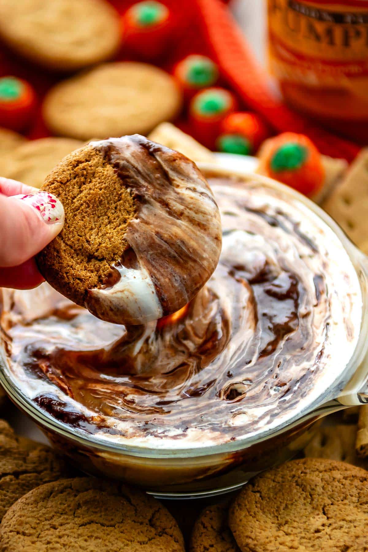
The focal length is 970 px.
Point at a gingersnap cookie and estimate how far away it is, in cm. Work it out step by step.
Location: (131, 231)
Opposite edges: (124, 136), (139, 323)
Apparent size = √((139 − 124)² + (323 − 136)²) = 188 px
True size ≈ 4.6 cm
Depth = focal length × true size / apparent size = 970 × 4.6 / 188 = 23.7 cm
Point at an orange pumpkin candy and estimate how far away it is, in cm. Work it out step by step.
Location: (293, 162)
Opposite edges: (263, 142), (323, 183)
Apparent size = √((323 − 263)² + (183 − 142)²) = 73 px
True size ≈ 2.5 cm
Depth = focal length × true size / apparent size = 970 × 2.5 / 73 = 33.2 cm
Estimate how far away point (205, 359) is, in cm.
25.9
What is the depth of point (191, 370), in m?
0.257
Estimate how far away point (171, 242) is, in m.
0.237
